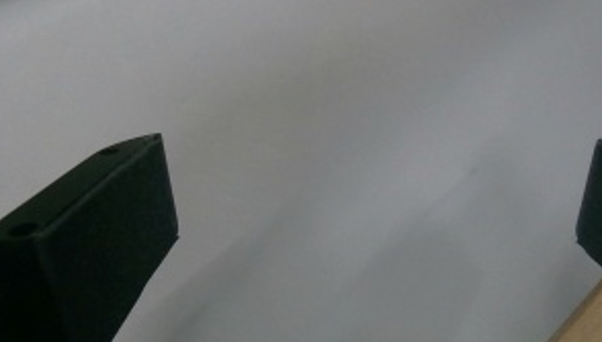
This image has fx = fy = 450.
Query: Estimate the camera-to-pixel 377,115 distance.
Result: about 5.6 inches
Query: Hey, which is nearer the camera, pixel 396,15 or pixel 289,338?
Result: pixel 289,338
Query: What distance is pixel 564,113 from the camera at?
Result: about 5.5 inches
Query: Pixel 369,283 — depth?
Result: about 4.7 inches
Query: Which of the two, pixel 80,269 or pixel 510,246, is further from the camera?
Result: pixel 510,246
